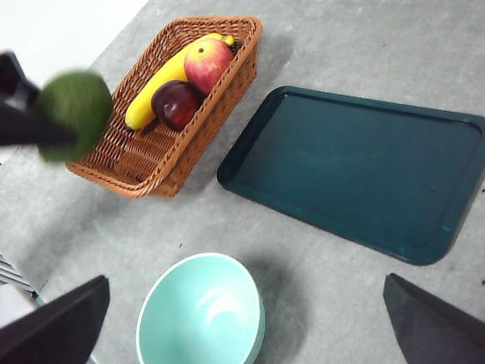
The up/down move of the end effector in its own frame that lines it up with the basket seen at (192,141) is 1.2 inches down.
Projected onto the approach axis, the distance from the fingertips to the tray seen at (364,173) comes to 10.3 inches.
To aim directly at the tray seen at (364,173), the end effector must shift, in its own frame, down.
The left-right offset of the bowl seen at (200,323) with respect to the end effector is 1.8 inches to the left.
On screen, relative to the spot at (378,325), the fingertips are higher.
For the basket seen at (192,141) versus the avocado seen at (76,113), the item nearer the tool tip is the avocado.
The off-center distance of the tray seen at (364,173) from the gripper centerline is 4.7 inches to the right.
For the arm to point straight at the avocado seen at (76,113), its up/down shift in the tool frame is 1.1 inches up.
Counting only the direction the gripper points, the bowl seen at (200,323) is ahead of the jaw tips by 7.8 inches.
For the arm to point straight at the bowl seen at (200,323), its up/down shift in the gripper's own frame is 7.2 inches down.
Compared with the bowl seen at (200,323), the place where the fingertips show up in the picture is higher.
